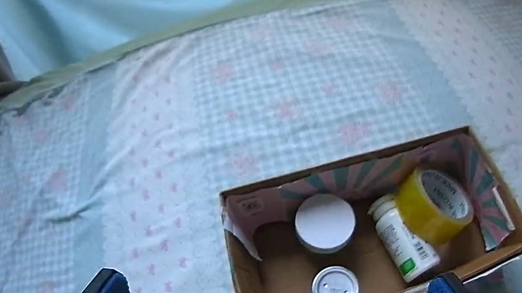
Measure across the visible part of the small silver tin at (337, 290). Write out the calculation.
True span ≈ 5.5 cm
Edge pixels: (311, 290), (359, 290)
Span in pixels = 359 - 311 = 48 px
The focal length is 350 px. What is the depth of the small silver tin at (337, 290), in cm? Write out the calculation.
Distance from the camera = focal length · true span / span in pixels = 350 · 5.5 / 48 = 40.1 cm
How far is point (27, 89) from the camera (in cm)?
74.4
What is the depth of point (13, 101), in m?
0.728
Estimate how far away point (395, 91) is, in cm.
58.4
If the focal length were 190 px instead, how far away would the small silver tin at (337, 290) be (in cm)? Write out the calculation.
Distance from the camera = focal length · true span / span in pixels = 190 · 5.5 / 48 = 21.8 cm
